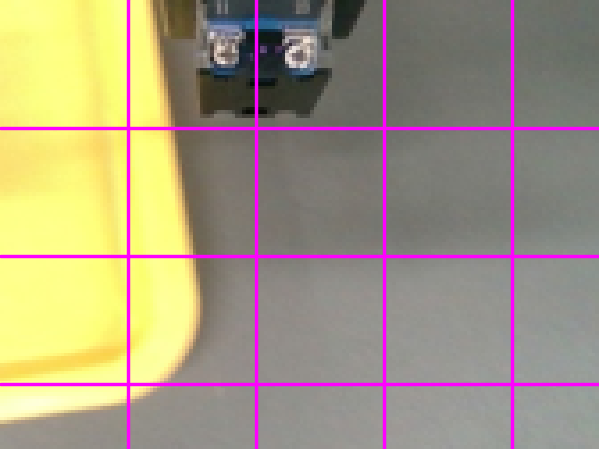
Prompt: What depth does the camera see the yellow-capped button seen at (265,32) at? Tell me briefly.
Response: 14.1 centimetres or so.

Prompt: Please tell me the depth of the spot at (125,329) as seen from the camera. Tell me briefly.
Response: Somewhere near 26.5 centimetres.

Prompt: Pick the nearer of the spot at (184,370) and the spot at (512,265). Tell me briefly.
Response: The spot at (184,370), by the look of it.

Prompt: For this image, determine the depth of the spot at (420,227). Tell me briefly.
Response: Maybe 31.0 centimetres.

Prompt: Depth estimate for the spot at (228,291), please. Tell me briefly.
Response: I'd estimate 28.3 centimetres.

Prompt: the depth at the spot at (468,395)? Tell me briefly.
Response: 29.1 centimetres from the camera.

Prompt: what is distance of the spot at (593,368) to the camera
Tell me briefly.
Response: Around 30.6 centimetres.

